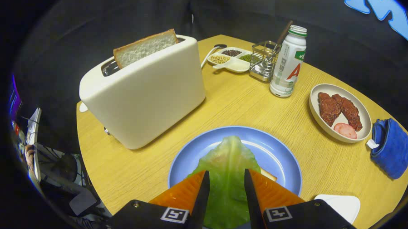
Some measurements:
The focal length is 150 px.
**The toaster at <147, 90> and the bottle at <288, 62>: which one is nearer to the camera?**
toaster

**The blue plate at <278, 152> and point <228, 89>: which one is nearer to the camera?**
blue plate at <278, 152>

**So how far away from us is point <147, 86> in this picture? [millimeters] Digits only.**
204

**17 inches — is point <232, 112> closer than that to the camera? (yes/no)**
yes

